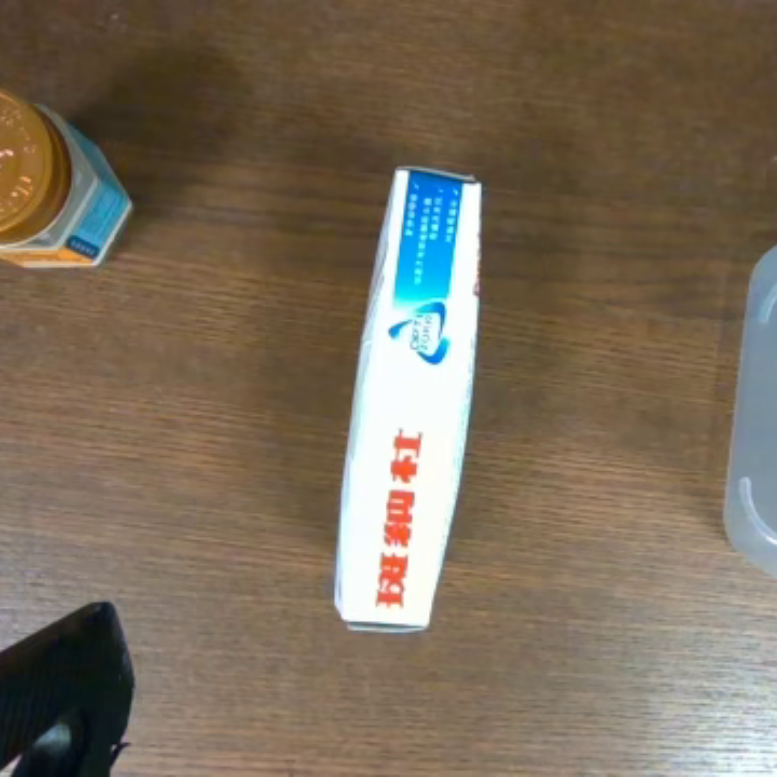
1. What's the actual width across the box at (413, 396)? Tell me briefly.
Just about 31 millimetres.
2. Need the box at (413, 396)'s length. Tell me briefly.
121 millimetres, roughly.
3. the depth at the box at (413, 396)? Tell me briefly.
About 187 millimetres from the camera.
